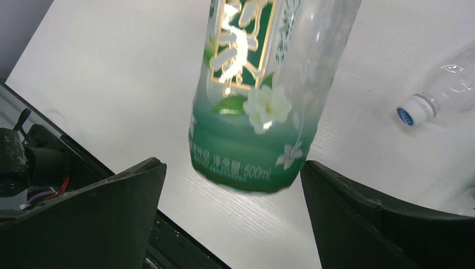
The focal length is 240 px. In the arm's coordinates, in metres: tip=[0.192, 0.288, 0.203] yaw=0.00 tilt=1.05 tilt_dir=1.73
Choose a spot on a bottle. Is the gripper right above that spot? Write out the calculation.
Bottle: at (446, 98)
Going straight down, the gripper lands at: (270, 167)
Error right in the image ≈ 0.217 m
Error up in the image ≈ 0.084 m
Image right, in the arm's axes = (cos(yaw), sin(yaw)) = (cos(0.00), sin(0.00)) = (1.000, 0.000)
Image up, in the arm's axes = (-sin(yaw), cos(yaw)) = (0.000, 1.000)
Move = error right · image right + error up · image up = 0.217 · (1.000, 0.000) + 0.084 · (0.000, 1.000) = (0.217, 0.084) m
New position = tip + move = (0.192, 0.288) + (0.217, 0.084) = (0.409, 0.372) m
Distance to move = √(0.217² + 0.084²) = 0.233 m
Lined up (within 0.02 m)? 0.233 ≥ 0.02, so no
